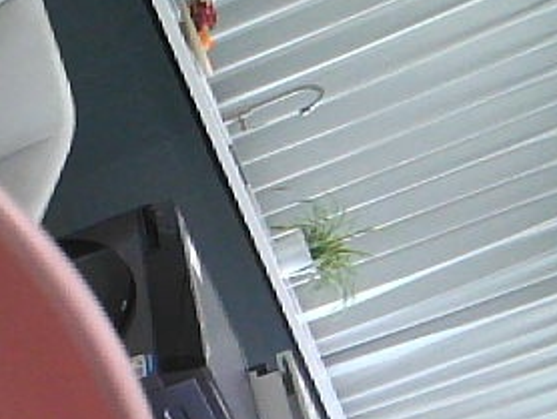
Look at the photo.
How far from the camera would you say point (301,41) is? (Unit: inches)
About 149.7in from the camera.
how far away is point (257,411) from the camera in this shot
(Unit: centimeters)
233.4cm, roughly.
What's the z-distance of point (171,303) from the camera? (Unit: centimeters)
201.1cm or so.
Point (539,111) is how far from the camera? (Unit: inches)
The camera is 166.7in from point (539,111).
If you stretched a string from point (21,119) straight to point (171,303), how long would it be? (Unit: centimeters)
It comes to 94.3cm.
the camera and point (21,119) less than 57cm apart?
No.
